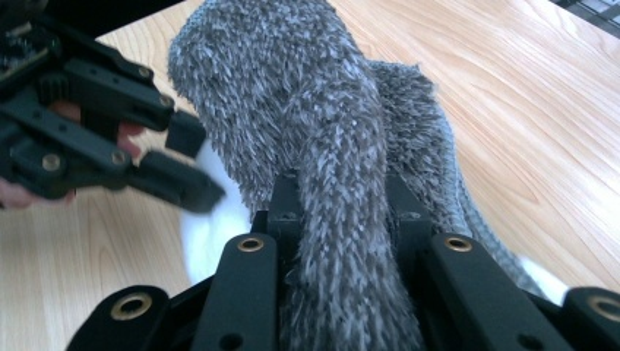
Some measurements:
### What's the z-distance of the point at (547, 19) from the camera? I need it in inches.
12.2 inches.

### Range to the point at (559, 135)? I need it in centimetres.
24.5 centimetres.

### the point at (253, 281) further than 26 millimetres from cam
Yes.

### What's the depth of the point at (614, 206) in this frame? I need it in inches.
8.5 inches.

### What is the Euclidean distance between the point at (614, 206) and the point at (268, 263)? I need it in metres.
0.263 metres.

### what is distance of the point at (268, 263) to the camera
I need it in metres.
0.065 metres.

